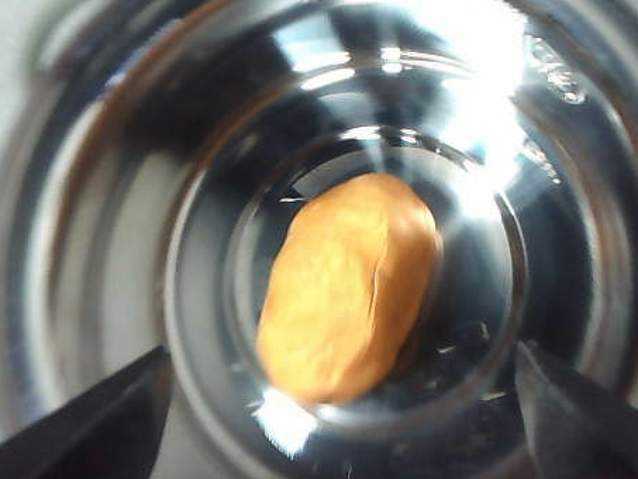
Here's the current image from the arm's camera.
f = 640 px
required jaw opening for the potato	6 cm
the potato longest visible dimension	9 cm
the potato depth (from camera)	22 cm
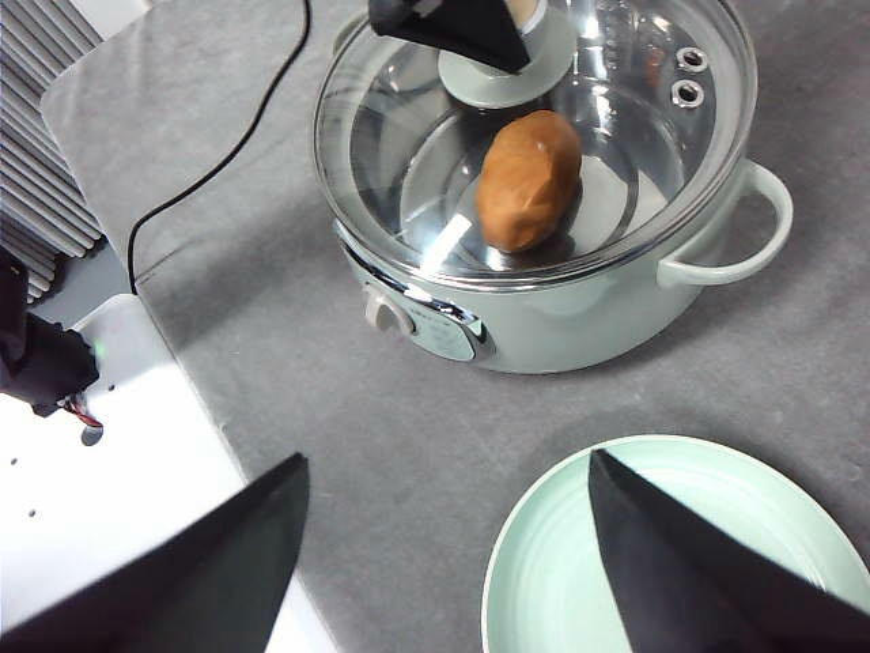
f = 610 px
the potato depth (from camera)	36 cm
